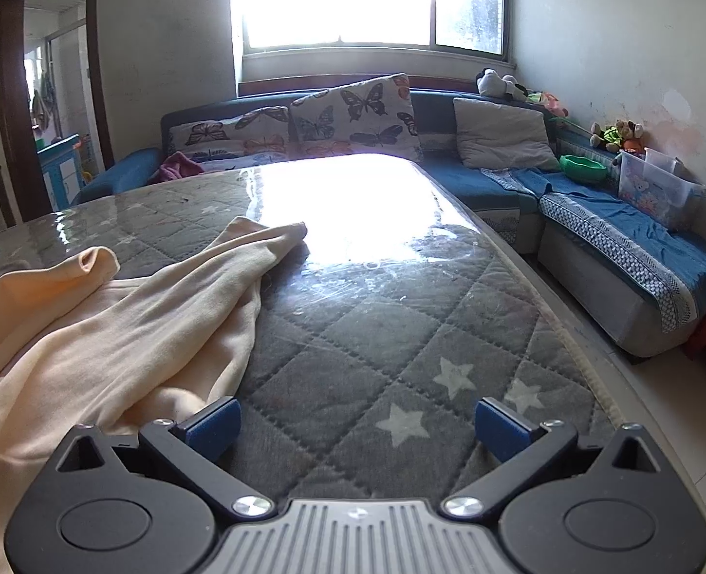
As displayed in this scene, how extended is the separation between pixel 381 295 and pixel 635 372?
4.104ft

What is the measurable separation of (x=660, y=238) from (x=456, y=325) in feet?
4.771

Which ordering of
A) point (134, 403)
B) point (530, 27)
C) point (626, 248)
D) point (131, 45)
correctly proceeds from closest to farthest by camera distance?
1. point (134, 403)
2. point (626, 248)
3. point (131, 45)
4. point (530, 27)

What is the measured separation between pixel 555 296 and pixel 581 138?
2.068 metres

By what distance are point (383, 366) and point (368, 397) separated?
23mm

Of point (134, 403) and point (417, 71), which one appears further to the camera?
point (417, 71)

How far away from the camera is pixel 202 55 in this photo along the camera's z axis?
1.489m

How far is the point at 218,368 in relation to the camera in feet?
0.563

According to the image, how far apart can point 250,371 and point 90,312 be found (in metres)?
0.148

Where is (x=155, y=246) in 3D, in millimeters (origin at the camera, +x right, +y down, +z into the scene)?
(-197, -43, 324)

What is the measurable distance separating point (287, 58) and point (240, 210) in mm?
2244

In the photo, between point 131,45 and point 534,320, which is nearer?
point 534,320

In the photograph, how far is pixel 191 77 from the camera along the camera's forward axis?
1.531m

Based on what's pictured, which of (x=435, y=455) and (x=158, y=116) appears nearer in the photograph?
(x=435, y=455)

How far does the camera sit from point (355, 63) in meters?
2.166

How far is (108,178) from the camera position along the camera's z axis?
1.110 meters

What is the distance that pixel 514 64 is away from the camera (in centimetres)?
224.4

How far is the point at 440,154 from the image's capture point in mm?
1852

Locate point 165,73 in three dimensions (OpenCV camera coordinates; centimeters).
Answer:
(-97.3, -113.0, 147.6)

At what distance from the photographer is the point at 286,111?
1597 millimetres

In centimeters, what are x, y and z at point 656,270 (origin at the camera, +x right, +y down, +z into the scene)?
(99.1, -7.6, 88.5)

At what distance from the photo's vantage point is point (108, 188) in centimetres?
105.2

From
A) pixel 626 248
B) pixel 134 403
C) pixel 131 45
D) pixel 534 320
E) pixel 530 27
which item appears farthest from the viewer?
pixel 530 27
